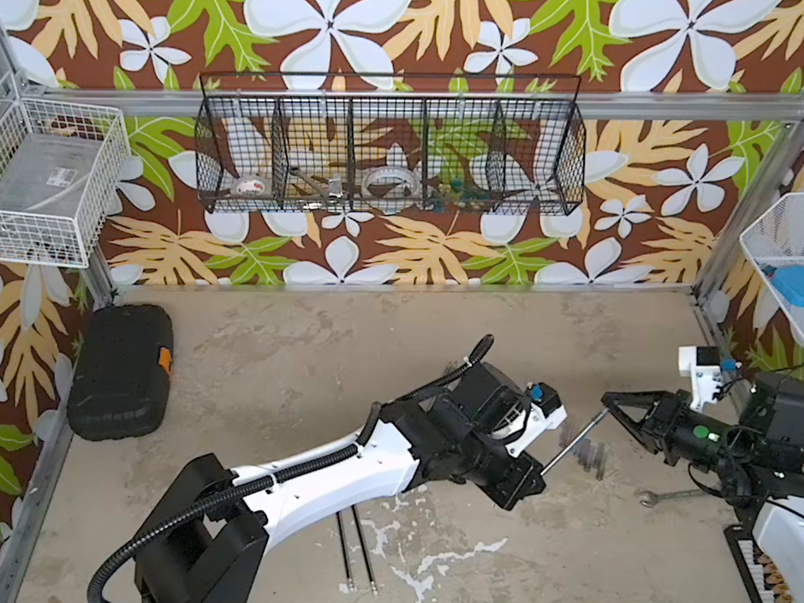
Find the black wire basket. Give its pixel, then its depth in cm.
(483, 145), 99.2 cm
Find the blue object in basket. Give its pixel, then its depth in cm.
(803, 288), 86.9 cm
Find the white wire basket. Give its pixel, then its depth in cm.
(42, 182), 86.9 cm
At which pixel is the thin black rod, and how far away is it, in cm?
(56, 601), 86.1 cm
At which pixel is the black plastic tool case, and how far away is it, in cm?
(122, 377), 101.6 cm
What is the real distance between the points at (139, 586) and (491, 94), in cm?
80.4
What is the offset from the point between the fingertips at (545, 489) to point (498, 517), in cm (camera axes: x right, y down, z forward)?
-3.4, 7.1, 13.3
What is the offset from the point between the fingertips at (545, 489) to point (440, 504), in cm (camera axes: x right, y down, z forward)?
-11.9, 5.5, 14.9
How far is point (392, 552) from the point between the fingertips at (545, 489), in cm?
24.6
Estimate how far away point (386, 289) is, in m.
1.251
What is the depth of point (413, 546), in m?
0.907
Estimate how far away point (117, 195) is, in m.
1.101
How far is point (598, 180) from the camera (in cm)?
108.1
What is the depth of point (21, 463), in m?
0.993
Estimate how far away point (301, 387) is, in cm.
108.8
